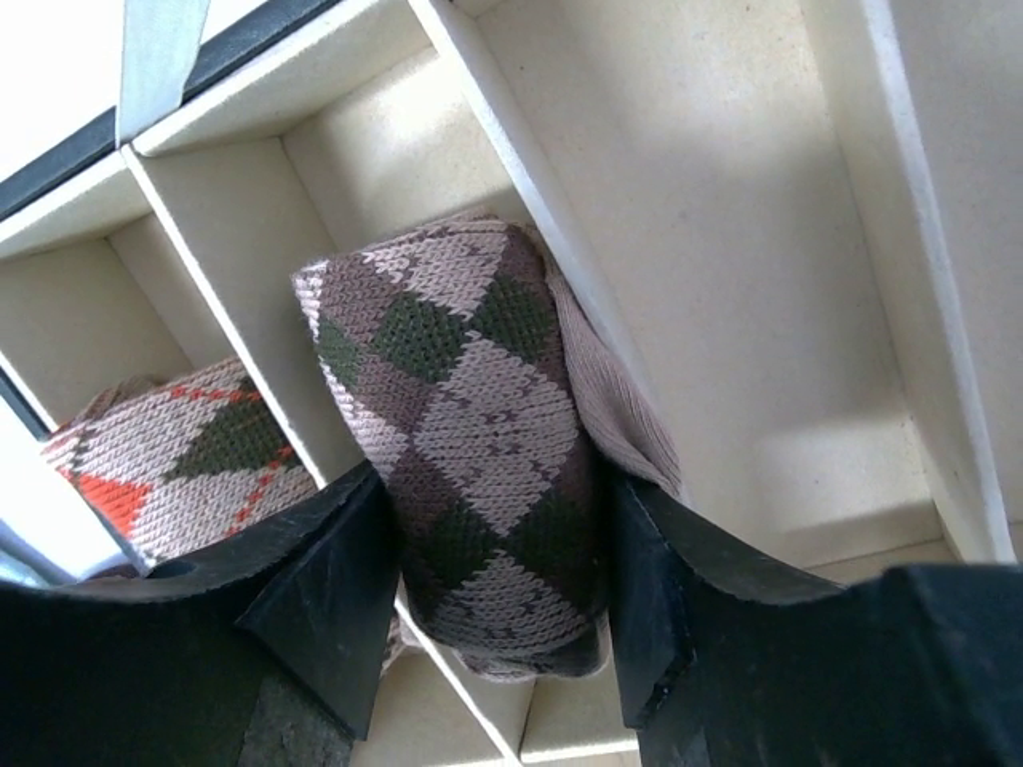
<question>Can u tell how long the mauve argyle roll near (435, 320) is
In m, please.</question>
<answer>Approximately 0.089 m.</answer>
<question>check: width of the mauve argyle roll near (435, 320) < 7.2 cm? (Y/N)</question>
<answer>Y.</answer>
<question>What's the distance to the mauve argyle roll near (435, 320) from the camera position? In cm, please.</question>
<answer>10.7 cm or so.</answer>
